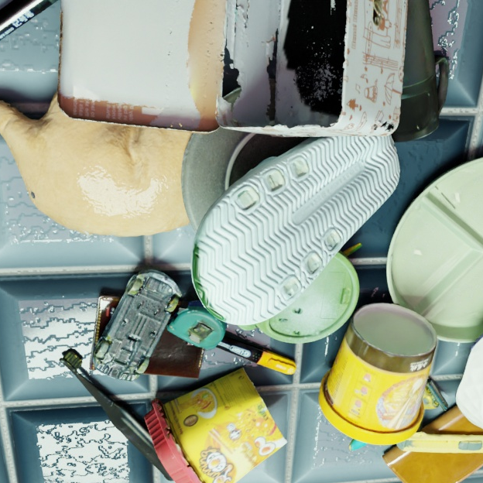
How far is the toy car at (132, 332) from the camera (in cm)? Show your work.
Opposite edges: (162, 273), (110, 377)
Physical size parallel to the image plane: about 11.9 cm
Size in pixels = sqrt((162 - 110)^2 + (377 - 273)^2) = 116 px
Focal length: about 710 px
Distance from the camera = focal length * physical size / size in pixels = 710 * 11.9 / 116 = 72.8 cm
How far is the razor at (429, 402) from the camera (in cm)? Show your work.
Opposite edges: (350, 450), (436, 381)
Physical size parallel to the image plane: about 13.7 cm
Size in pixels = sqrt((436 - 350)^2 + (450 - 381)^2) = 110 px
Distance from the camera = focal length * physical size / size in pixels = 710 * 13.7 / 110 = 88.4 cm
